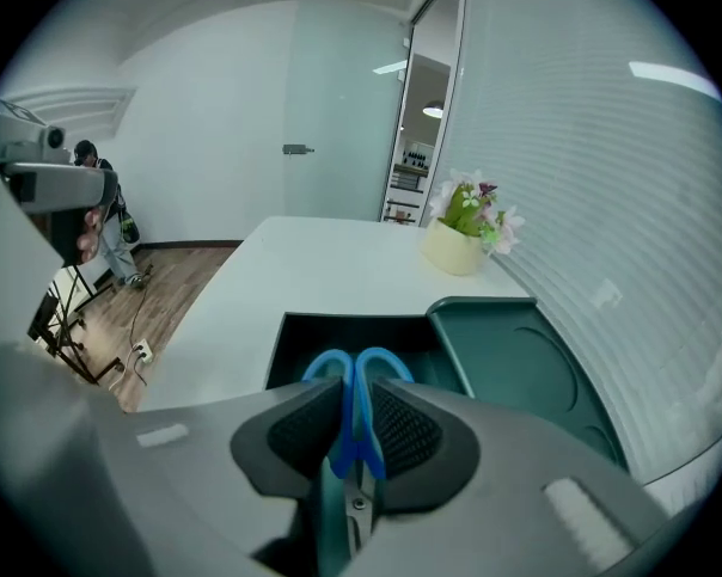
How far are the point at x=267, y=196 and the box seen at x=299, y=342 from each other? Approximately 174 cm.
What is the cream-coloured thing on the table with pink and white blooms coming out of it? A flower pot
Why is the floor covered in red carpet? It isn't; the floor is brown wood-look planks.
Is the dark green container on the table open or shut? The dark green container is open.
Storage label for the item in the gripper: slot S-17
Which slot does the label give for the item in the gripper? Slot S-17
